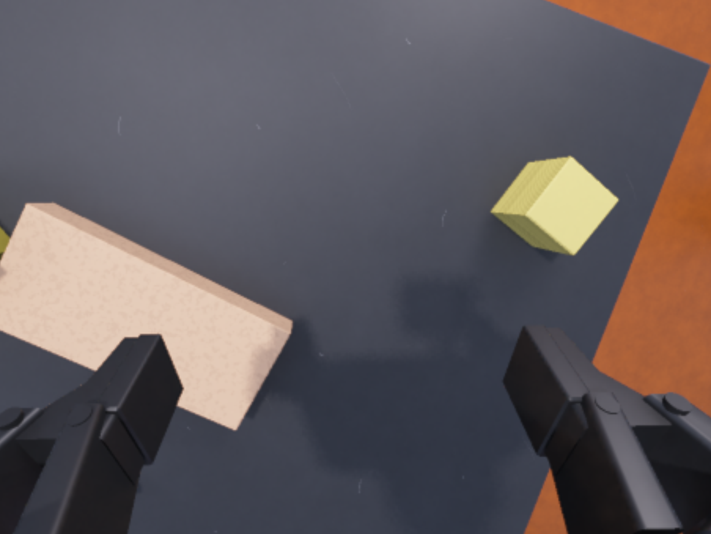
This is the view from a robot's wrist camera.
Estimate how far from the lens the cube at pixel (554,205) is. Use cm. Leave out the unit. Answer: 19
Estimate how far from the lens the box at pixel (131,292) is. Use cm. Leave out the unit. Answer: 18
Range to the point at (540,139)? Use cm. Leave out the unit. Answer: 22
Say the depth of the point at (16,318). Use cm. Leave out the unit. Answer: 18
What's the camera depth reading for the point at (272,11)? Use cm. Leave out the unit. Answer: 18
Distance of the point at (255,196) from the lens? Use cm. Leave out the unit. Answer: 20
